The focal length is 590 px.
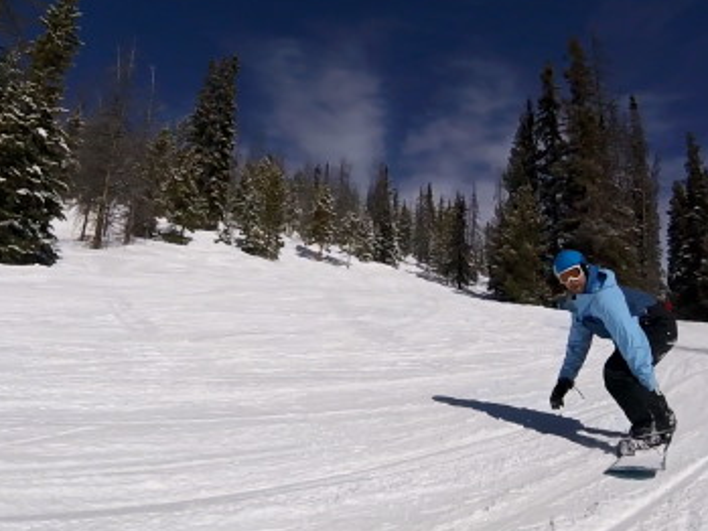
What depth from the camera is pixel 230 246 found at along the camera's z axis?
152 feet

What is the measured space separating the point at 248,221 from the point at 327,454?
46845 millimetres

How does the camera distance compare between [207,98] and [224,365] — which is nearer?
[224,365]

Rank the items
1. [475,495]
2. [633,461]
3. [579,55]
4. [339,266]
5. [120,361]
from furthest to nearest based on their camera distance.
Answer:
[339,266] > [579,55] > [120,361] > [633,461] > [475,495]

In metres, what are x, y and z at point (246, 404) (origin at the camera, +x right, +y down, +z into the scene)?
(-0.98, 1.26, 5.21)

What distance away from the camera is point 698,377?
9.35 meters

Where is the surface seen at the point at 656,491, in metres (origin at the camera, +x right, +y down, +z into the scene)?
(1.77, 1.35, 3.78)

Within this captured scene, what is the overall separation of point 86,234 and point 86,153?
11043 millimetres

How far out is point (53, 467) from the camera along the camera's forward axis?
10.3 feet

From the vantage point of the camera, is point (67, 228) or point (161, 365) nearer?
point (161, 365)

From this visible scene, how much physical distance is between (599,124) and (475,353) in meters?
33.1

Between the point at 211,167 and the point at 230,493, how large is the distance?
1843 inches

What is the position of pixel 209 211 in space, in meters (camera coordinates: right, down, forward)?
(-12.04, -4.47, 47.63)

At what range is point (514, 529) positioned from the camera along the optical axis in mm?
3015

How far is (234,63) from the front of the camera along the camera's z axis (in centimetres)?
5133

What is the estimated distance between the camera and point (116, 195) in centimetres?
3346

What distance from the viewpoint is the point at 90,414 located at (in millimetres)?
4270

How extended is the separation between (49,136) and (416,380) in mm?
20442

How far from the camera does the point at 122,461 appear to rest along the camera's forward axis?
11.2ft

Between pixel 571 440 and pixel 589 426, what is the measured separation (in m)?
0.73

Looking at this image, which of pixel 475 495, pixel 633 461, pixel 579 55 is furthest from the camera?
pixel 579 55

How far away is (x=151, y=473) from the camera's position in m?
3.26
